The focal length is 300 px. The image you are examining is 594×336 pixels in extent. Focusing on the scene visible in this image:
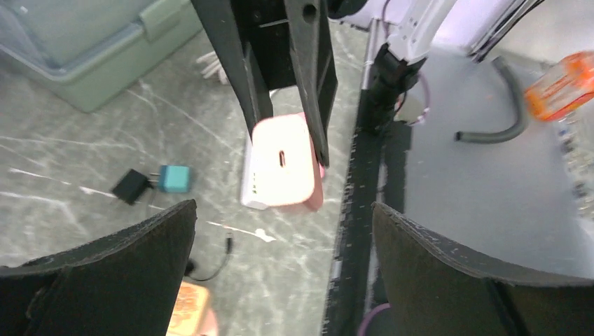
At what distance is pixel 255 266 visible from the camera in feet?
1.573

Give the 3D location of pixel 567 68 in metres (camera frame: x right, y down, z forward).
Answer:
(0.603, -0.224, 0.665)

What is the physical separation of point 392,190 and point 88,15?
0.585 meters

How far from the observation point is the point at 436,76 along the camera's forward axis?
0.757 m

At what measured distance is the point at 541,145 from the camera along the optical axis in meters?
0.707

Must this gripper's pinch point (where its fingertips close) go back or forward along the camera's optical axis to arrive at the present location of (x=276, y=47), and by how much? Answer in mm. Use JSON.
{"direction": "forward", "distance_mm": 47}

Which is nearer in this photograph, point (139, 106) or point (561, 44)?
point (139, 106)

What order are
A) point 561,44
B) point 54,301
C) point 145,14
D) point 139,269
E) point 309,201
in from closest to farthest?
point 54,301
point 139,269
point 309,201
point 145,14
point 561,44

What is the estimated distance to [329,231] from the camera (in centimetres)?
52.6

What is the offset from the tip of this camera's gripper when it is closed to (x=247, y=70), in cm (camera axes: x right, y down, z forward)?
(-2.0, -7.2, 1.5)

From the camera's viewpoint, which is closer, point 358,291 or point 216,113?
point 358,291

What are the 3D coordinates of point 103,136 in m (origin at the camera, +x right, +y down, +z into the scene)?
(-0.346, -0.061, 0.538)

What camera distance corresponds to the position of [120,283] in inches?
3.27

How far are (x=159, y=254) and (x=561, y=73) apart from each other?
899mm

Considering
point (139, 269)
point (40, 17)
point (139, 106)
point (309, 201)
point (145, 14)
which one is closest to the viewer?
point (139, 269)

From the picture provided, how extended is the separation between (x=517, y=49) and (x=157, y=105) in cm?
99.2

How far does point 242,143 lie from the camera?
57.9 cm

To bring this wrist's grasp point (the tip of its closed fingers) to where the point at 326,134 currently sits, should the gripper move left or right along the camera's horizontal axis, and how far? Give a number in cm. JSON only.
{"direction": "right", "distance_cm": 2.4}

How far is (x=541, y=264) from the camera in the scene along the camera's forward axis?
1.840 feet

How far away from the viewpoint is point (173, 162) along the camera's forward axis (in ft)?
1.763

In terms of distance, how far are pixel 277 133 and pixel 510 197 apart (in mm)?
661

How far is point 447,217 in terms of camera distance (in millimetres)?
574

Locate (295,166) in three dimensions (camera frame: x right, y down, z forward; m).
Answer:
(0.000, -0.001, 0.138)

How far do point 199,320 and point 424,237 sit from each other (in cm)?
34.5

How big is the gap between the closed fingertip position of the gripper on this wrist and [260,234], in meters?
0.370

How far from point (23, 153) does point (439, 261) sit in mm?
652
